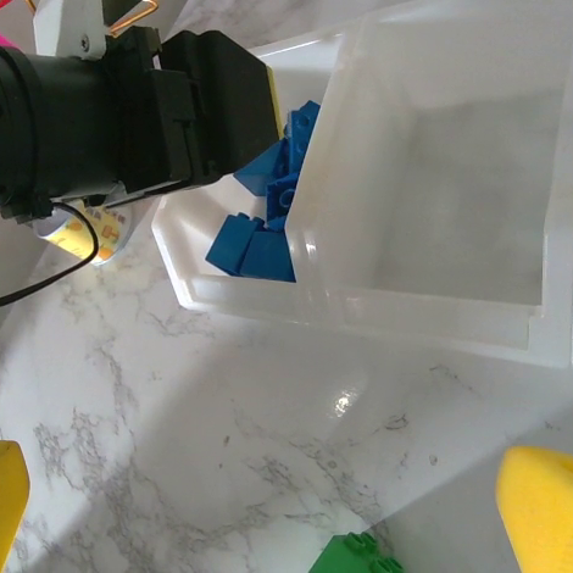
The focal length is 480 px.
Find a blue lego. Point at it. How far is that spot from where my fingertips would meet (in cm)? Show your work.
Where the fingertips would meet: pixel (262, 469), depth: about 9.3 cm
Blue lego: pixel (226, 255), depth: about 33.6 cm
Forward = object depth - fingertip depth = 33.6 - 9.3 = 24.3 cm
Right of the fingertips: about -2.4 cm
Down from the fingertips: about -5.6 cm
Distance = sqrt(forward^2 + right^2 + down^2) = sqrt(24.3^2 + (-2.4)^2 + (-5.6)^2) = 25.1 cm
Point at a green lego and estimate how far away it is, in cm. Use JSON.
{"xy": [350, 554], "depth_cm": 22.1}
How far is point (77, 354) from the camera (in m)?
0.450
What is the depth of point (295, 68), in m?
0.327
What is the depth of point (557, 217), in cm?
17.9
